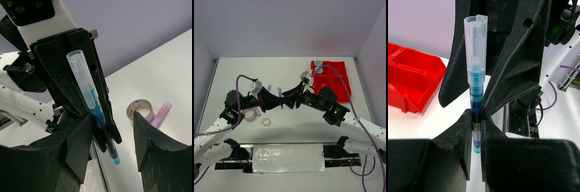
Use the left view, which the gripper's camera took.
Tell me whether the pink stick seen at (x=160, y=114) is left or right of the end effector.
right

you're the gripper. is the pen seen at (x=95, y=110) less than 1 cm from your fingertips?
nope

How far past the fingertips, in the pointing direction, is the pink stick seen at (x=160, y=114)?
189 mm

